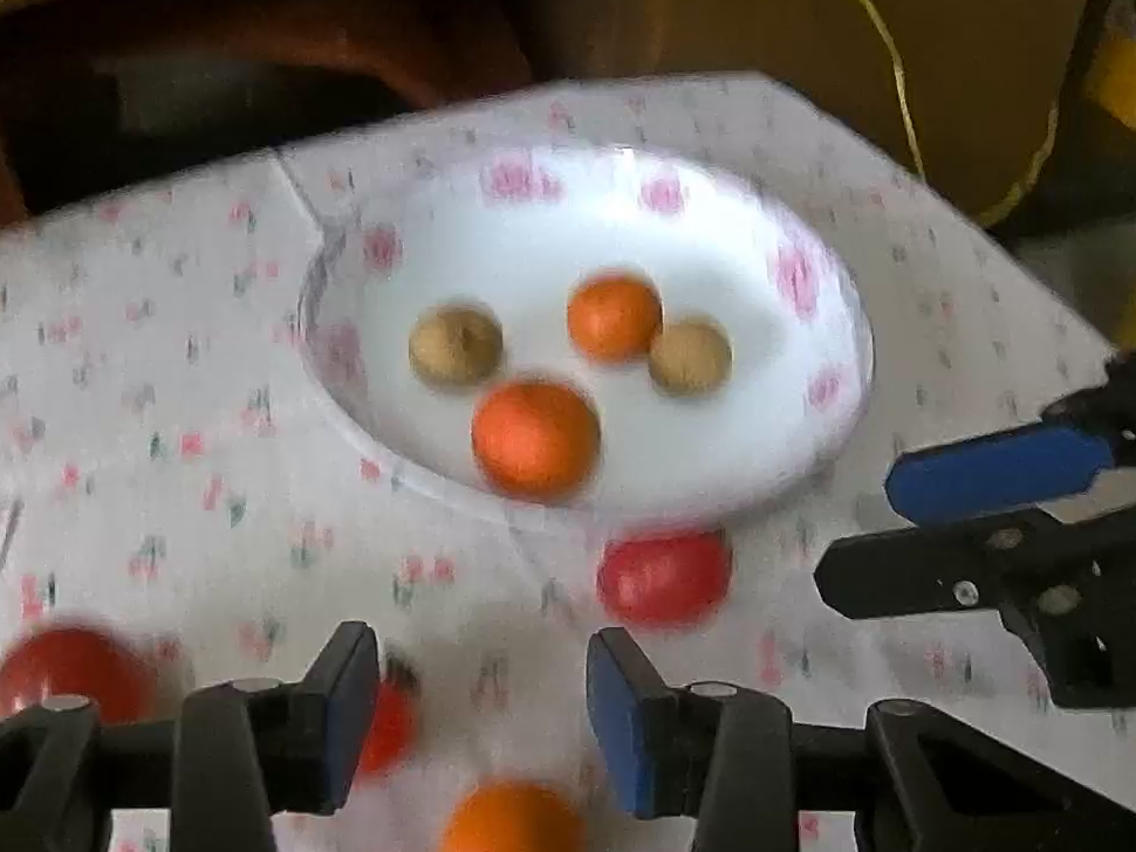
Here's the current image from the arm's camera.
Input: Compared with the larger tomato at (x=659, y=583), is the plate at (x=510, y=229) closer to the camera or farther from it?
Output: farther
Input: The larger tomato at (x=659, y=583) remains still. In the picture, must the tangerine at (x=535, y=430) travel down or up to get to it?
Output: down
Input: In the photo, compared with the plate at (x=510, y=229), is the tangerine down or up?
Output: down
